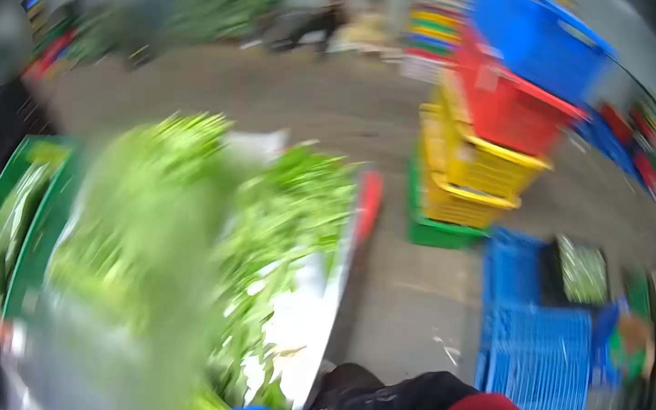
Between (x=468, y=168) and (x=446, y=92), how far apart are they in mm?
314

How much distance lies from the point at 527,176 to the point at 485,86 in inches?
20.44

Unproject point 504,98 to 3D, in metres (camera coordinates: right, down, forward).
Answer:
(0.545, -0.329, 0.693)

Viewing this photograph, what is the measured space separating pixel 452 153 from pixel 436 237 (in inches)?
22.49

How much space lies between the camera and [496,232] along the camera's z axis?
50.48 inches

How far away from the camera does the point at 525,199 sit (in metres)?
1.078

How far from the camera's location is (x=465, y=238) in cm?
140.4

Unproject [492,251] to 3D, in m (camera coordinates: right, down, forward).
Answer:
(0.899, 0.234, 1.334)

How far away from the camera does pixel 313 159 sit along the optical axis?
841 mm

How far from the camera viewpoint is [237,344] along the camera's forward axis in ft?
1.769

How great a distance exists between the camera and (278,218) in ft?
2.332

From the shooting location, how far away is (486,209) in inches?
47.64

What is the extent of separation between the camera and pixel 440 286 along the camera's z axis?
1415mm

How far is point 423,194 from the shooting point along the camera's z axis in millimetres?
1339

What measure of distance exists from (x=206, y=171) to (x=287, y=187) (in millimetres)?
232

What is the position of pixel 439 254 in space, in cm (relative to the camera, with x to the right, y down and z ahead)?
(64.9, 27.5, 152.0)
